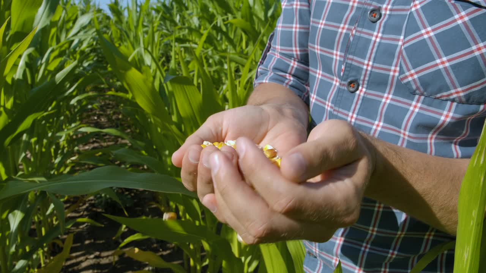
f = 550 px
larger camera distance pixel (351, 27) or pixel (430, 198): Pixel (351, 27)
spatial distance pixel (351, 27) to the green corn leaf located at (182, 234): 23.1 centimetres
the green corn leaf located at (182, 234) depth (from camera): 49.3 centimetres
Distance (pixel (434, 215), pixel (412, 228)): 5.8 centimetres
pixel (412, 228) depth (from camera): 44.0 centimetres
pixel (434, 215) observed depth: 38.5 centimetres
